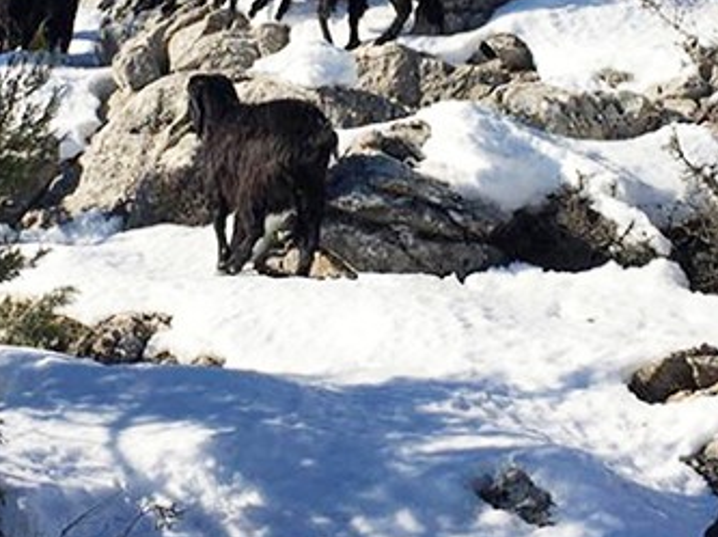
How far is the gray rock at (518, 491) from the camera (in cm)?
488.7
